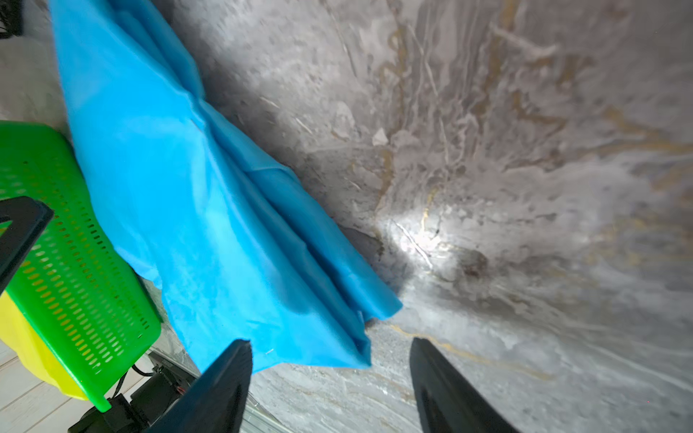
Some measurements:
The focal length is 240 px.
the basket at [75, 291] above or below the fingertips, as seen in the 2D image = above
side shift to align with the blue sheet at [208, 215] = 6.6 cm left
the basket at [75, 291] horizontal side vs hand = left
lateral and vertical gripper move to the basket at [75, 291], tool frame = 30.1 cm left, 10.9 cm down
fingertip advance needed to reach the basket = 14.7 cm
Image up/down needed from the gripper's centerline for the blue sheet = up
